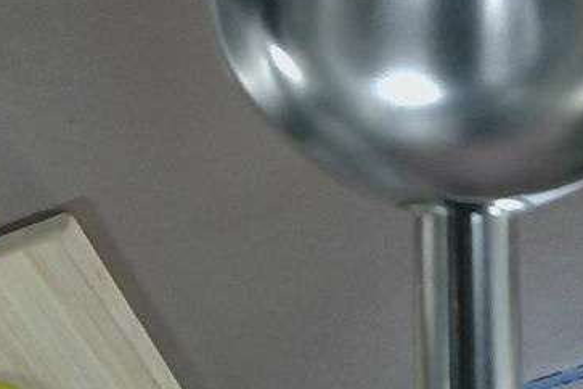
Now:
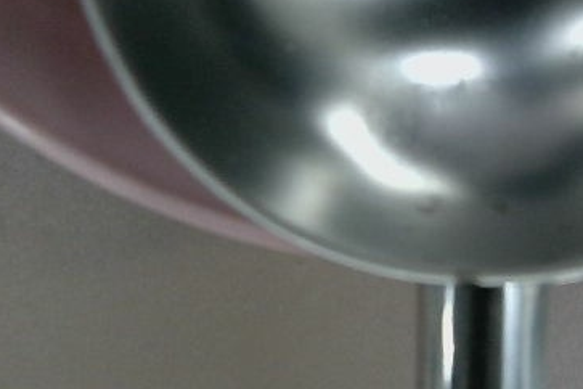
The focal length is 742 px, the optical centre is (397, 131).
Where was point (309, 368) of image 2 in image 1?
[240, 93]
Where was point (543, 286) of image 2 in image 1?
on the gripper
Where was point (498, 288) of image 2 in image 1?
moved
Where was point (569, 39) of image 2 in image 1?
out of view
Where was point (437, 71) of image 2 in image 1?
out of view
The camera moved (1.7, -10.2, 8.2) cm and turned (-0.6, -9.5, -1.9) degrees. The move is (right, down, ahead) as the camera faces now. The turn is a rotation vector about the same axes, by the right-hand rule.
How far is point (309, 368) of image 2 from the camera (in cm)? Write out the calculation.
Match in image 1: (240, 93)
Lens distortion: small
Corrected for the turn = (240, 93) rotated by (0.6, 9.5, 1.9) degrees = (367, 83)
Parallax in y = 83 - 368 = -285 px
Pixels from centre = 83 - 131 = -48 px
Depth = (focal length * move down - pixels from centre * move ahead) / parallax = (742 * (-10.2) - (-48) * 8.2) / (-285) = (-7568.4 - (-393.6)) / (-285) = -7174.8 / (-285) = 25.2 cm
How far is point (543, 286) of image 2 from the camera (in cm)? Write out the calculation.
Match in image 1: it moves with the camera, so can't triangulate
Estimated depth ≈ 10.0 cm
